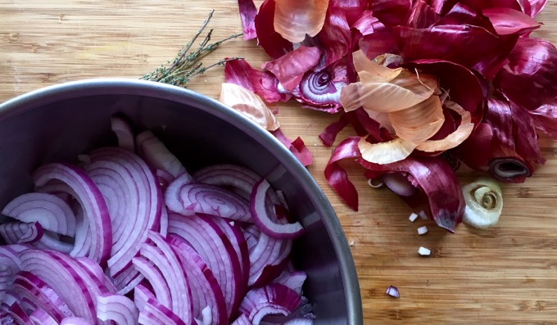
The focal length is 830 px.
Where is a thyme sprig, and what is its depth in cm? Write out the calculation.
Location: (189, 60)
Endpoints: (144, 79), (242, 33)
Span in pixels = √((242 − 144)² + (79 − 33)²) = 108 px
True span ≈ 6.5 cm
Depth = focal length × true span / span in pixels = 830 × 6.5 / 108 = 50.0 cm
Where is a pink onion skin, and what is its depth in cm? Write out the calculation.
Location: (422, 174)
Endpoints: (330, 160), (463, 199)
Span in pixels = √((463 − 330)² + (199 − 160)²) = 139 px
True span ≈ 8.2 cm
Depth = focal length × true span / span in pixels = 830 × 8.2 / 139 = 49.0 cm
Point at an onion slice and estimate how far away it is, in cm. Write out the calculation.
Location: (212, 253)
Endpoints: (176, 214), (242, 295)
Span in pixels = √((242 − 176)² + (295 − 214)²) = 104 px
True span ≈ 5.8 cm
Depth = focal length × true span / span in pixels = 830 × 5.8 / 104 = 46.3 cm
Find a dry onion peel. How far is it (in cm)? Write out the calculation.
Location: (384, 88)
Endpoints: (342, 88), (436, 89)
Span in pixels = √((436 − 342)² + (89 − 88)²) = 94 px
True span ≈ 5.5 cm
Depth = focal length × true span / span in pixels = 830 × 5.5 / 94 = 48.6 cm
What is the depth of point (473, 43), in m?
0.483
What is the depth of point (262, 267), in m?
0.469
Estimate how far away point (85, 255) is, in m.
0.464
